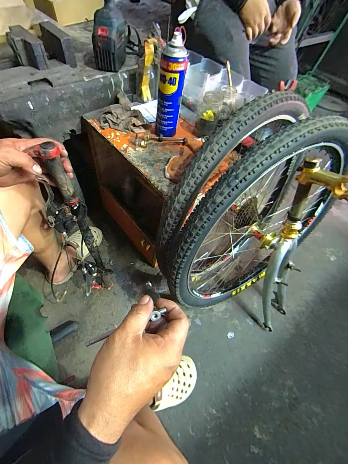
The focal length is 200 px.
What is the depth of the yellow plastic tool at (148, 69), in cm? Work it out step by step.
Opposite edges: (150, 37), (145, 102)
True size parallel to the image plane ≈ 20.6 cm
Size in pixels = √((150 − 145)² + (102 − 37)²) = 65 px
Distance = focal length × true size / size in pixels = 200 × 20.6 / 65 = 63.4 cm
